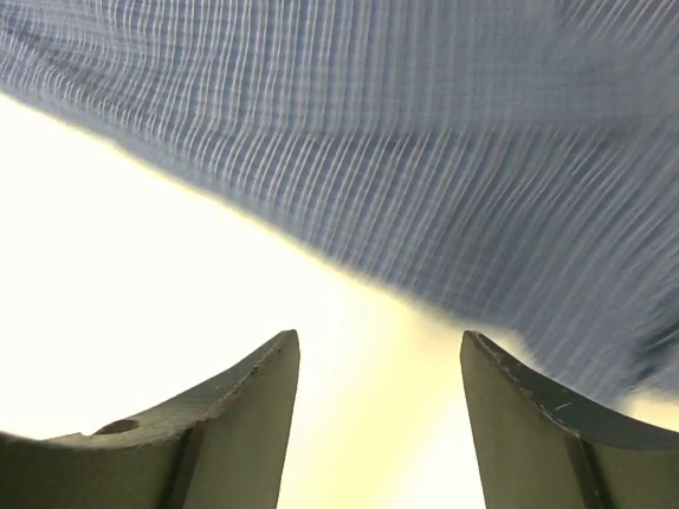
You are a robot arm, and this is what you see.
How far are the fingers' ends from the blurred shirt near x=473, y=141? Around 13.4 centimetres
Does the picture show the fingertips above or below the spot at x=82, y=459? Above
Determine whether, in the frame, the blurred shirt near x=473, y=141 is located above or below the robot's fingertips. Above
